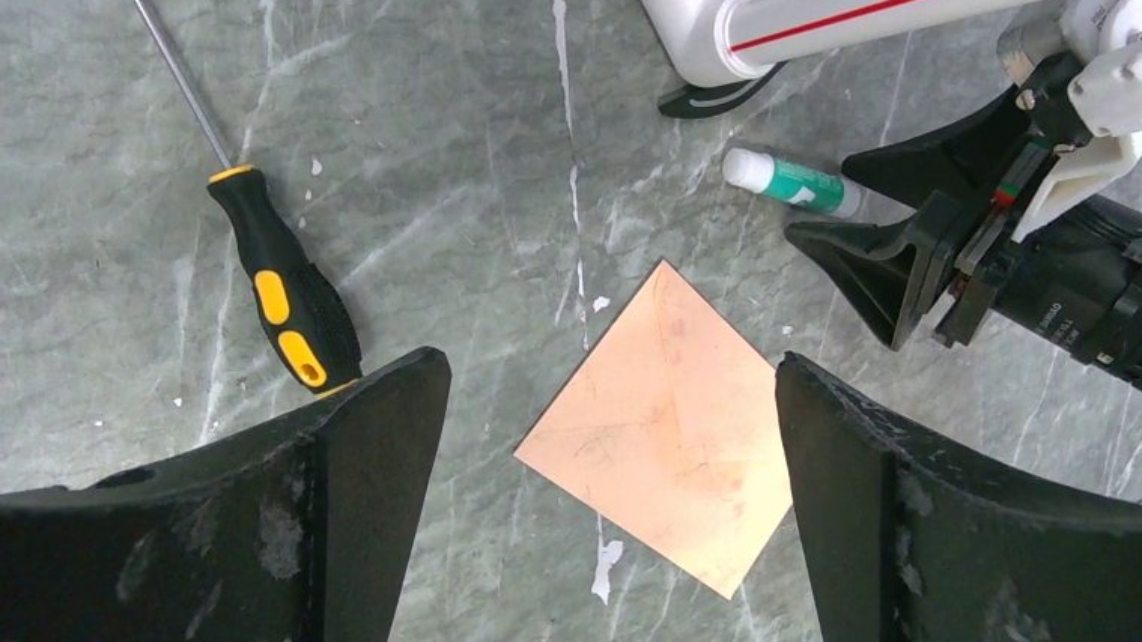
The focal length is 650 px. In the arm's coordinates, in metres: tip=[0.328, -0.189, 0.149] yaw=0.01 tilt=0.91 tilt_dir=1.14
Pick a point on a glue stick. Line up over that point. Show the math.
Glue stick: pixel (763, 175)
Going straight down, the gripper lands at: (463, 298)
Gap right in the picture ≈ 0.136 m
Gap up in the picture ≈ 0.056 m
Picture right, in the arm's axes = (cos(yaw), sin(yaw)) = (cos(0.01), sin(0.01)) = (1.000, 0.010)
Picture up, in the arm's axes = (-sin(yaw), cos(yaw)) = (-0.010, 1.000)
Move = gap right × picture right + gap up × picture up = 0.136 × (1.000, 0.010) + 0.056 × (-0.010, 1.000) = (0.135, 0.057) m
New position = tip + move = (0.328, -0.189) + (0.135, 0.057) = (0.463, -0.132) m
Length of the move = √(0.135² + 0.057²) = 0.147 m
Lined up already (within 0.02 m)? 0.147 ≥ 0.02, so no
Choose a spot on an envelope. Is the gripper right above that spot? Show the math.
Envelope: pixel (653, 439)
Going straight down, the gripper lands at: (463, 298)
Gap right in the picture ≈ 0.092 m
Gap up in the picture ≈ -0.073 m
Picture right, in the arm's axes = (cos(yaw), sin(yaw)) = (cos(0.01), sin(0.01)) = (1.000, 0.010)
Picture up, in the arm's axes = (-sin(yaw), cos(yaw)) = (-0.010, 1.000)
Move = gap right × picture right + gap up × picture up = 0.092 × (1.000, 0.010) + (-0.073) × (-0.010, 1.000) = (0.093, -0.072) m
New position = tip + move = (0.328, -0.189) + (0.093, -0.072) = (0.421, -0.261) m
Length of the move = √(0.093² + (-0.072)²) = 0.118 m
Lined up (within 0.02 m)? 0.118 ≥ 0.02, so no
